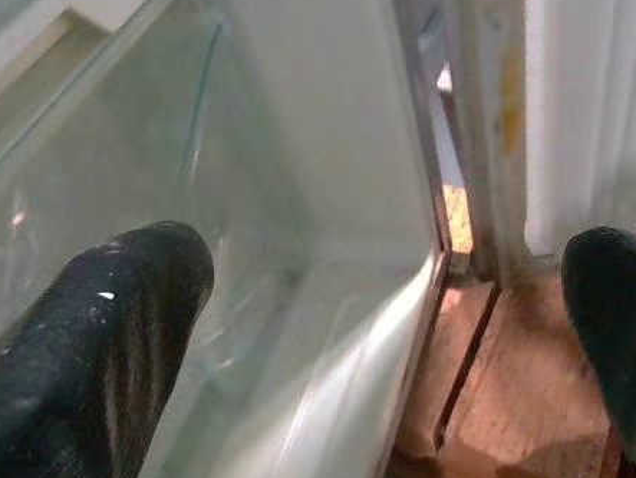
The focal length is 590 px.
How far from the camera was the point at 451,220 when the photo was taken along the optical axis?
375mm

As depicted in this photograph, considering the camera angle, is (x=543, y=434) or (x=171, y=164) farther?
(x=543, y=434)

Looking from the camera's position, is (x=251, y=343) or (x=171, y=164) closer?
(x=171, y=164)

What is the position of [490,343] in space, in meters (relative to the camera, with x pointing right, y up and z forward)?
(0.117, -0.071, 0.390)

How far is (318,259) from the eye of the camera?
0.393 m

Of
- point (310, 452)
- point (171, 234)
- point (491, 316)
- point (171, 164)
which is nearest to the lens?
point (171, 234)

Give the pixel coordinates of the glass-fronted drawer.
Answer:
(94, 204)

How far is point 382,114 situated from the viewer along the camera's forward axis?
0.986 ft

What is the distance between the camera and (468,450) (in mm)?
359

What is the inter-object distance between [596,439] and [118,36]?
338 mm

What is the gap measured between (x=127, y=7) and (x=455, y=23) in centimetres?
13.7

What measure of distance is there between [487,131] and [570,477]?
208 millimetres

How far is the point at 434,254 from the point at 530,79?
0.493 ft

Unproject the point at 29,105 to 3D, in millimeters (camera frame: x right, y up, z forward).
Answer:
(-97, 45, 196)

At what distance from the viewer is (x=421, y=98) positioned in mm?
290

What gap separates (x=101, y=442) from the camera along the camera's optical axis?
0.217 ft

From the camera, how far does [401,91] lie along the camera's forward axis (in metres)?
0.285

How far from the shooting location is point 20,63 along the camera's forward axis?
0.187m
